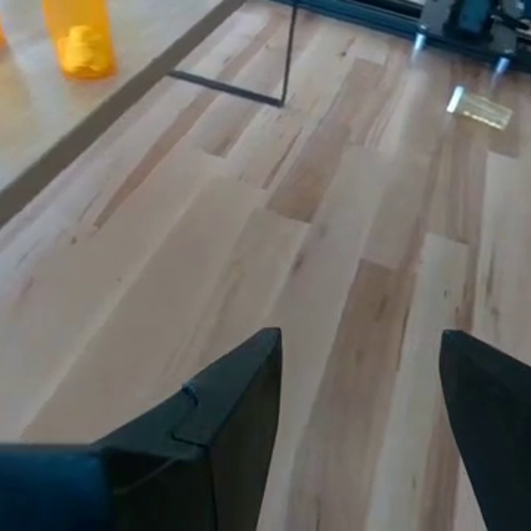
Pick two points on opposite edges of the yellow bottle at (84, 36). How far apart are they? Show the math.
Physical span ≈ 2.2 cm
Edges: (54, 42), (110, 32)
Span in pixels = √((110 − 54)² + (42 − 32)²) = 57 px
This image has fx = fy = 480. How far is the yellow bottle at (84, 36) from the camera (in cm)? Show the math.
Depth = focal length × physical span ÷ span in pixels = 480 × 2.2 ÷ 57 = 18.5 cm
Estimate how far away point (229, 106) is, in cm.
46.0
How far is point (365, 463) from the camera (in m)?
0.264
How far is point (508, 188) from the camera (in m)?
0.446
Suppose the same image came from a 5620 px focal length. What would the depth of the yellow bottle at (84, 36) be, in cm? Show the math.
Depth = focal length × physical span ÷ span in pixels = 5620 × 2.2 ÷ 57 = 216.9 cm
